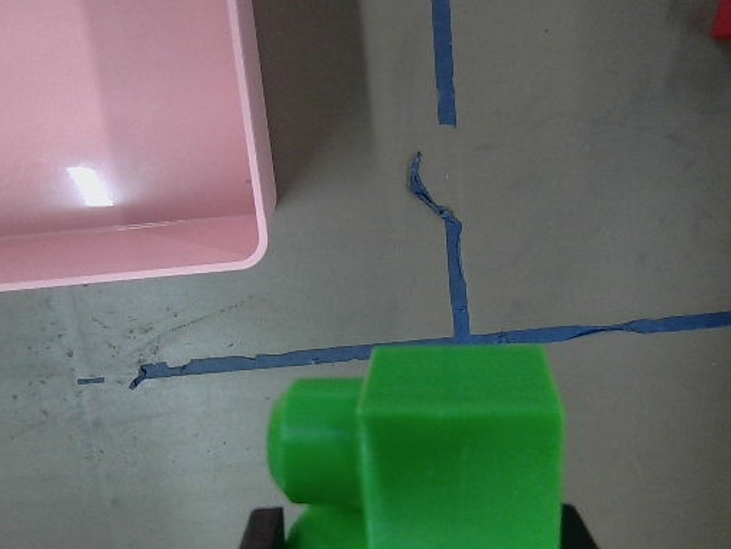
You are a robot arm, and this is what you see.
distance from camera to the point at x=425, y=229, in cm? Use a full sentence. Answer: The point at x=425, y=229 is at a depth of 40.5 centimetres.
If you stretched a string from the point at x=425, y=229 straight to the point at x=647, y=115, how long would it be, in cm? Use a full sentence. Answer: The estimated distance from the point at x=647, y=115 to the point at x=425, y=229 is 14.3 centimetres.
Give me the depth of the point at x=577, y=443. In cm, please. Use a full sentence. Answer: From where the picture was taken, the point at x=577, y=443 is about 43.9 centimetres away.
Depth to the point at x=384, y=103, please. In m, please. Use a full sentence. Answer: The point at x=384, y=103 has a depth from the camera of 0.387 metres.
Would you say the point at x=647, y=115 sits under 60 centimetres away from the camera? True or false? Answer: true
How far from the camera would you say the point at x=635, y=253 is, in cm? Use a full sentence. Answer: The point at x=635, y=253 appears at a camera distance of 40.8 centimetres.
